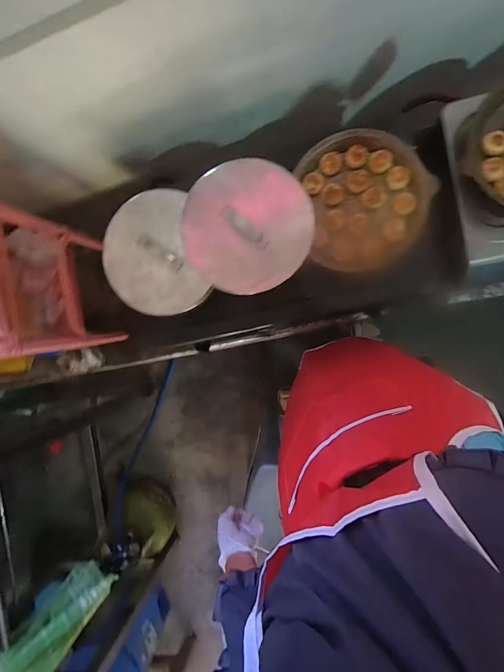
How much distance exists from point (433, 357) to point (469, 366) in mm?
138

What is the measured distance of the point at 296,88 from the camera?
2.886 ft

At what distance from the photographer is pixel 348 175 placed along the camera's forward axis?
65.7cm

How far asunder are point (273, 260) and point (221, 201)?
144 millimetres

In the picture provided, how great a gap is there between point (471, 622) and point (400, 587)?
0.037 metres

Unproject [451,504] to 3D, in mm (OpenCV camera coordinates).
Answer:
(125, 106, 209)

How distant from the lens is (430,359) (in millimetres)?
1415

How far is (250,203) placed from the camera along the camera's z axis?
0.620 metres

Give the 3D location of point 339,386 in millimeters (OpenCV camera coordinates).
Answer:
(154, 90, 586)

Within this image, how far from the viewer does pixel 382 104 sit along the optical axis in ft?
2.862

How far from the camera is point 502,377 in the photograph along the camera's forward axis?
1.351 m

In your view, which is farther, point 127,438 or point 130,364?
point 127,438

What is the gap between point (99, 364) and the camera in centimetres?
93.9

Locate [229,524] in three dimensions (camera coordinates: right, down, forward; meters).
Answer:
(-0.043, 0.363, 0.642)

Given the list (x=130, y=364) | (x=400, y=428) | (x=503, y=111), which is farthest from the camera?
(x=130, y=364)

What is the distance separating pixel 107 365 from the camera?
96.0 cm

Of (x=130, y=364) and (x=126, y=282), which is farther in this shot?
(x=130, y=364)

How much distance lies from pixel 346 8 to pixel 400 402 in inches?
37.43

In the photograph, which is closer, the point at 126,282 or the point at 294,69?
the point at 126,282

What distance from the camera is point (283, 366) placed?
4.532ft

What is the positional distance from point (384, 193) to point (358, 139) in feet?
0.369

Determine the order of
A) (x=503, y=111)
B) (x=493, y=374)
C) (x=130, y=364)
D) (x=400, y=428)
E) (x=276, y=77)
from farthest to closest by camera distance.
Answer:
(x=493, y=374) > (x=130, y=364) > (x=276, y=77) > (x=503, y=111) > (x=400, y=428)

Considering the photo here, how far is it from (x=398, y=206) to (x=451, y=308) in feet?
3.006
